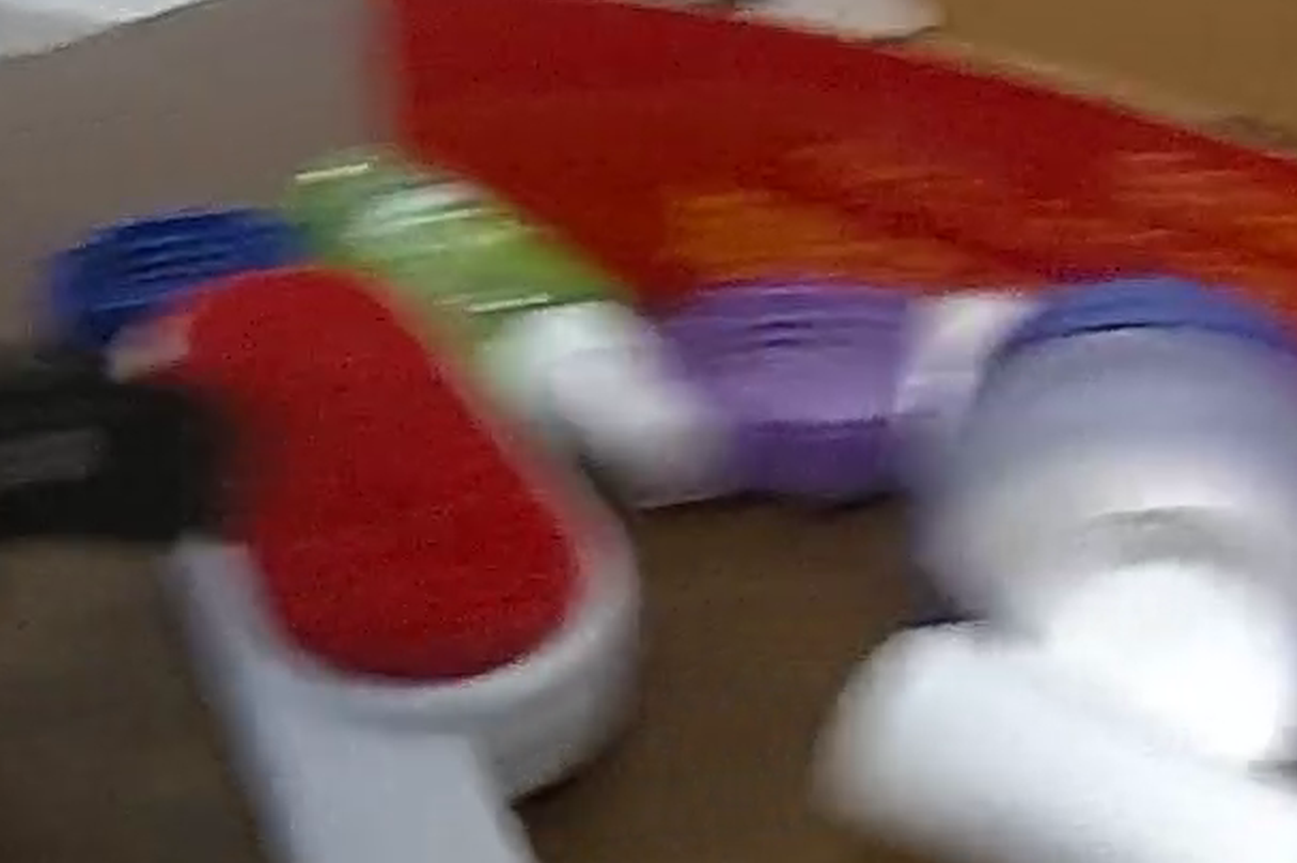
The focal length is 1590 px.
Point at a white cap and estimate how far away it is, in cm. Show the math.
Location: (588, 379)
Edges: (521, 314), (724, 494)
Apparent size = sqrt((724 - 521)^2 + (494 - 314)^2) = 271 px
Real size ≈ 4.9 cm
Distance = focal length * real size / apparent size = 1590 * 4.9 / 271 = 28.7 cm
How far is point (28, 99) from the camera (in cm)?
49.8
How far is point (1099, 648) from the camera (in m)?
0.197
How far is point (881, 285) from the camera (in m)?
0.292
